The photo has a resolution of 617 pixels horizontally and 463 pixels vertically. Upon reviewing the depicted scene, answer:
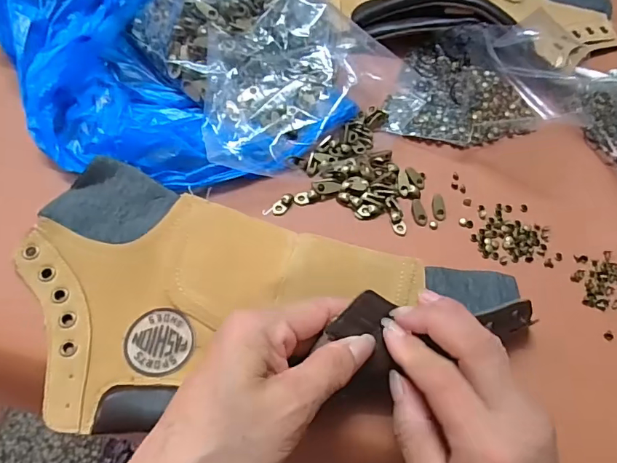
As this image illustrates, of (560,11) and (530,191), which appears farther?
(560,11)

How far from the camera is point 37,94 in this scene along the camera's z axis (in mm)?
321

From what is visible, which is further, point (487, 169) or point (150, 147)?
point (487, 169)

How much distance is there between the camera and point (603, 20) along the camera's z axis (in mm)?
392

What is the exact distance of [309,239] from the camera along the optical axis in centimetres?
27.5

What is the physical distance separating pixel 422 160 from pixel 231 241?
155mm

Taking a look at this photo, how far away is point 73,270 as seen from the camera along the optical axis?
0.291 meters

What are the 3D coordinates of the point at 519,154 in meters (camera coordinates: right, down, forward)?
(0.166, -0.060, 0.343)

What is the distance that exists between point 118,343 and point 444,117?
10.93 inches

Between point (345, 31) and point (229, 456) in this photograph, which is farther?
point (345, 31)

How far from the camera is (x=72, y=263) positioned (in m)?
0.293

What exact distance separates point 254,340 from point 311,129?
19.4 centimetres

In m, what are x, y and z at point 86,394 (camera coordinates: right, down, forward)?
(-0.121, 0.090, 0.265)

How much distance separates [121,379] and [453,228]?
22.8 centimetres

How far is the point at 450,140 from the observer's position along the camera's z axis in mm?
344

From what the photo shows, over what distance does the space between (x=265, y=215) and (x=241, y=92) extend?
105mm

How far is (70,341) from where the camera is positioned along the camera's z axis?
0.277m

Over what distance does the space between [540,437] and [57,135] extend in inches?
13.47

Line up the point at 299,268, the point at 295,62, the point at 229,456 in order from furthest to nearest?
the point at 295,62, the point at 299,268, the point at 229,456

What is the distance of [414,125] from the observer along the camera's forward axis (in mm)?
348

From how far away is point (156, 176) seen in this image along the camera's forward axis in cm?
30.9

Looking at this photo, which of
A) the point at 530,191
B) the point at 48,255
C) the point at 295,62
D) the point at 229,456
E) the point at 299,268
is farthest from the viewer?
the point at 295,62

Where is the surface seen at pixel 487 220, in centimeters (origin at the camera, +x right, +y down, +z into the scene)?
(12.9, -0.8, 31.4)
